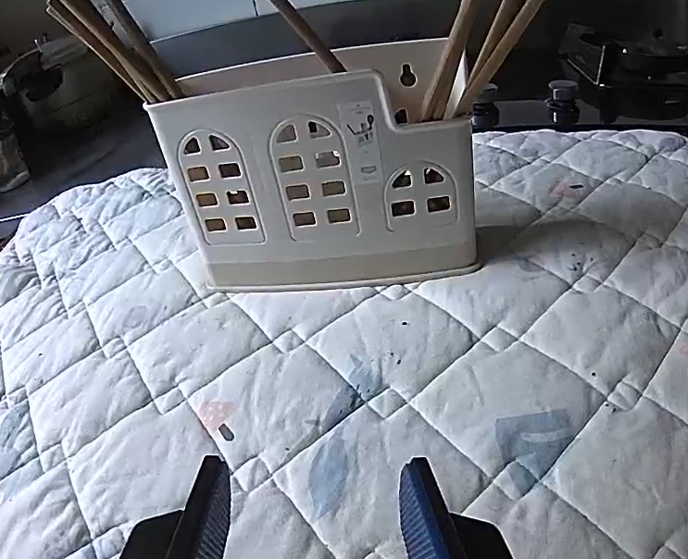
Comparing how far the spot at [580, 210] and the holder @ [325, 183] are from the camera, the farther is the spot at [580, 210].
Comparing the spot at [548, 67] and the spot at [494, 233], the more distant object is the spot at [548, 67].
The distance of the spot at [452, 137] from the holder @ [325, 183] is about 0.08 metres.
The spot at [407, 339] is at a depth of 0.32 metres.
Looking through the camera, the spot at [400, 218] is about 0.35 metres away.
